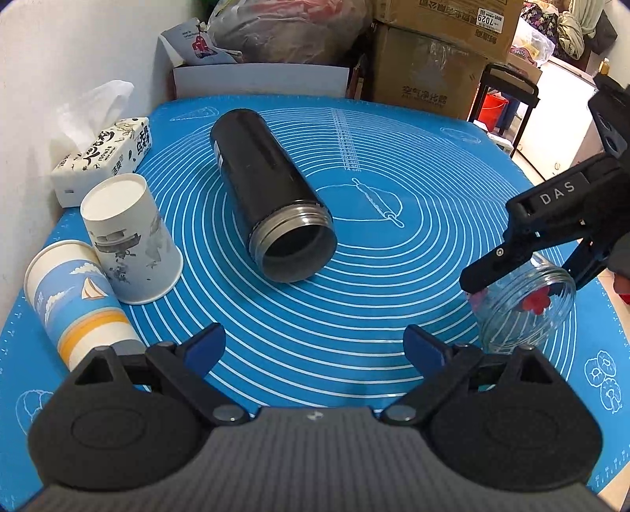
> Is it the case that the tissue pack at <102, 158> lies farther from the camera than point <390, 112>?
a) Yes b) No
b)
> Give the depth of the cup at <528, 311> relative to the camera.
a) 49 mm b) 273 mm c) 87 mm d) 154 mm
d)
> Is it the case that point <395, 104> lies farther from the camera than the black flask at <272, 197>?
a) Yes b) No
a)
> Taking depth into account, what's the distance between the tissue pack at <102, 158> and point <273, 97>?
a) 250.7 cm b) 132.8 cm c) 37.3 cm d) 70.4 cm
c)
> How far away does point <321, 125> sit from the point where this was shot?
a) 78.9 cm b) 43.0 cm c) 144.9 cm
b)
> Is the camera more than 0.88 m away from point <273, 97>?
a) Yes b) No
b)
